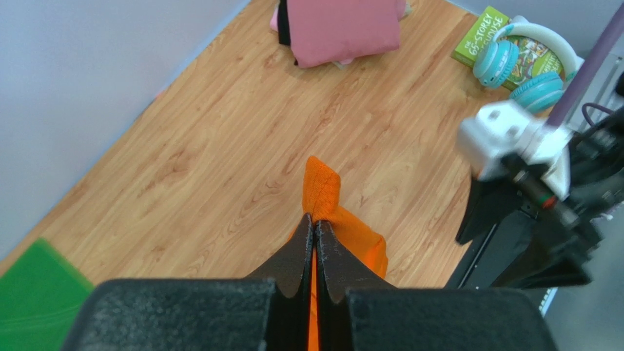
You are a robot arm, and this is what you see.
> need distance the green book located at (483, 34) to the green sheet located at (36, 292)
Give it in m. Use a full sentence.
The segment joining the green book located at (483, 34) and the green sheet located at (36, 292) has a length of 1.026 m.
> Could you tell me how far apart pixel (362, 123) and pixel (88, 182) really are in m? Tell me briefly.
The distance separating pixel (362, 123) and pixel (88, 182) is roughly 0.582 m.
> Give me the range from the camera to the green book located at (483, 34). Give it in m. Use a full sentence.
In camera coordinates, the green book located at (483, 34) has a depth of 0.663 m.
